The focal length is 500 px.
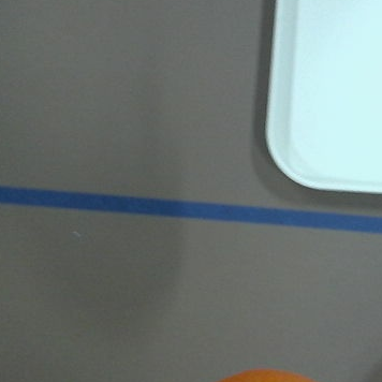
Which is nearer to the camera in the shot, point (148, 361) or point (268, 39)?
point (148, 361)

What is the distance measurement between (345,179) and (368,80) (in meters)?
0.068

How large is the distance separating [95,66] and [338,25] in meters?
0.155

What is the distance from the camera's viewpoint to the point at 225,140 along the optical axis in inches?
11.80

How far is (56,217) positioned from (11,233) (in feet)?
0.085

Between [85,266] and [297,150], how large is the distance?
0.462 feet

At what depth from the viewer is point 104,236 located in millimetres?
291

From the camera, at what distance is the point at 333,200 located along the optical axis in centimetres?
29.4

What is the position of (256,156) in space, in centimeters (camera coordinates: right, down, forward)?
(3.9, -2.1, 29.8)

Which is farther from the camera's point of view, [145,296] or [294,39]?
[294,39]

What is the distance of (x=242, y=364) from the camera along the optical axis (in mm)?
278

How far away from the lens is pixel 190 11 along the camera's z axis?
0.314 meters

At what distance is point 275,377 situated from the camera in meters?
0.152

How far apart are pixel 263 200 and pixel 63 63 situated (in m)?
0.147

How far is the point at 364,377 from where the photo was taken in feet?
0.904

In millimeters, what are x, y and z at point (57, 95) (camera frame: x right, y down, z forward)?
(-80, -58, 306)

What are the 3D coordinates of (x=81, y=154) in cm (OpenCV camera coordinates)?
(-6.4, -2.2, 30.0)

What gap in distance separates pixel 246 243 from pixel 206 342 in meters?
0.059

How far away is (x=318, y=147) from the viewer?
0.975ft

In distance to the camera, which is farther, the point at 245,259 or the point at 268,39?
the point at 268,39

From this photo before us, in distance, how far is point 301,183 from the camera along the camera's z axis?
28.4 cm
